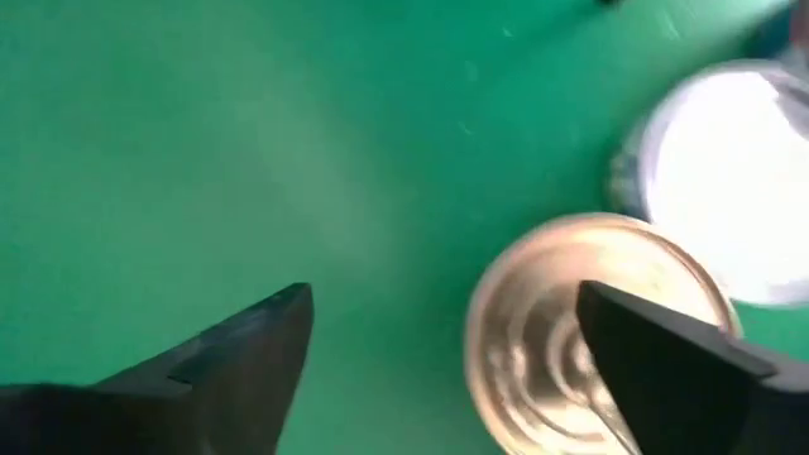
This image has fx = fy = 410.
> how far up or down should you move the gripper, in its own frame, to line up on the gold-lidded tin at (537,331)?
Down: 0.9 in.
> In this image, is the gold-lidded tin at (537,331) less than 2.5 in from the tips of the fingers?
Yep.
